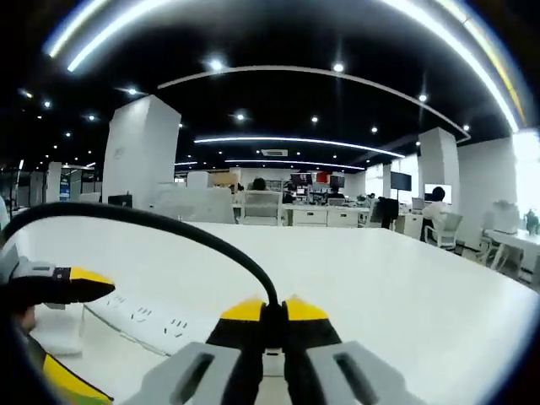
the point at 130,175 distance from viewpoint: 6 ft
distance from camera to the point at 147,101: 6 ft
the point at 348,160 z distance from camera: 16 ft
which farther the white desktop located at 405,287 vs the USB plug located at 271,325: the white desktop
